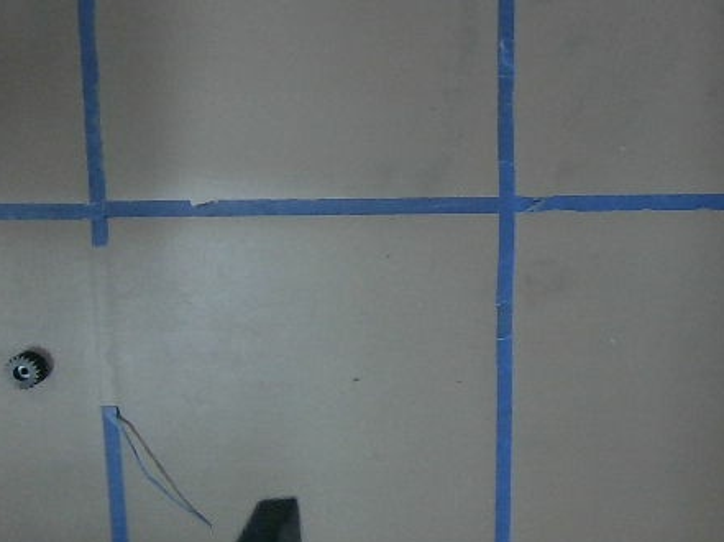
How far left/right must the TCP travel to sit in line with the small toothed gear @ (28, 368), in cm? Left by 28 cm.
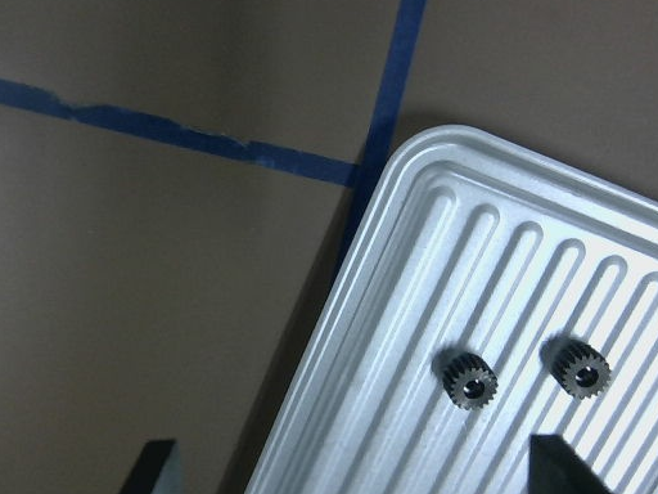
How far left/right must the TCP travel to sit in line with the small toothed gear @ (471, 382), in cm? Right by 6 cm.
